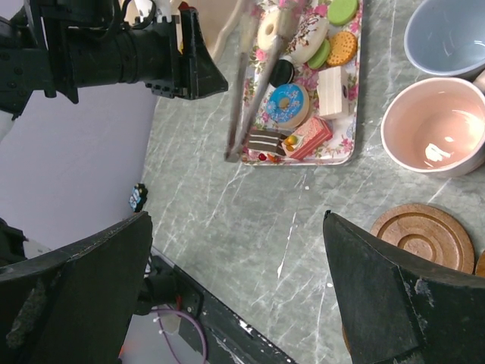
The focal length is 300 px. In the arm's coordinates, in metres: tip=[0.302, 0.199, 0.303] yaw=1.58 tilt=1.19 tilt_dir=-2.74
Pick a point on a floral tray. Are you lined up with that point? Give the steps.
Floral tray: pixel (336, 151)
Where the gripper would land, going straight down: (411, 222)
Offset right in the picture ~ -0.091 m
Offset up in the picture ~ 0.102 m
Picture right, in the arm's axes = (cos(yaw), sin(yaw)) = (cos(1.58), sin(1.58)) = (-0.009, 1.000)
Picture up, in the arm's axes = (-sin(yaw), cos(yaw)) = (-1.000, -0.009)
Move = offset right * picture right + offset up * picture up = -0.091 * (-0.009, 1.000) + 0.102 * (-1.000, -0.009) = (-0.101, -0.092) m
Target = tip + move = (0.302, 0.199) + (-0.101, -0.092) = (0.201, 0.107) m
Distance to move = sqrt((-0.101)**2 + (-0.092)**2) = 0.137 m
Lined up (within 0.02 m)? 0.137 >= 0.02, so no
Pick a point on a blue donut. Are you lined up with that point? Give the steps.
Blue donut: pixel (290, 94)
Where the gripper would land, going straight down: (411, 222)
Offset right in the picture ~ -0.140 m
Offset up in the picture ~ 0.191 m
Picture right, in the arm's axes = (cos(yaw), sin(yaw)) = (cos(1.58), sin(1.58)) = (-0.009, 1.000)
Picture up, in the arm's axes = (-sin(yaw), cos(yaw)) = (-1.000, -0.009)
Move = offset right * picture right + offset up * picture up = -0.140 * (-0.009, 1.000) + 0.191 * (-1.000, -0.009) = (-0.190, -0.142) m
Target = tip + move = (0.302, 0.199) + (-0.190, -0.142) = (0.112, 0.057) m
Distance to move = sqrt((-0.190)**2 + (-0.142)**2) = 0.237 m
Lined up (within 0.02 m)? 0.237 >= 0.02, so no
